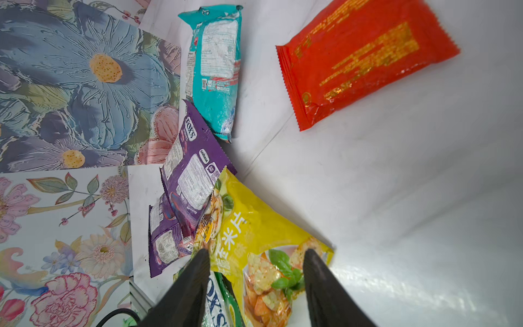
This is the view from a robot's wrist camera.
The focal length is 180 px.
From the viewpoint of someone facing the lens, which side is the orange-red packet at (365,42) on when compared to the purple pouch at (197,160), left or right?
left

If I tell a helper to swap the orange-red packet at (365,42) with the purple pouch at (197,160), in which direction would they carry the orange-red packet at (365,42) across the image, left or right?
left

If this scene were split into depth-ordered layers for compositing, would the layer for the yellow pouch at (257,245) sit below the layer for the purple pouch at (197,160)?
no

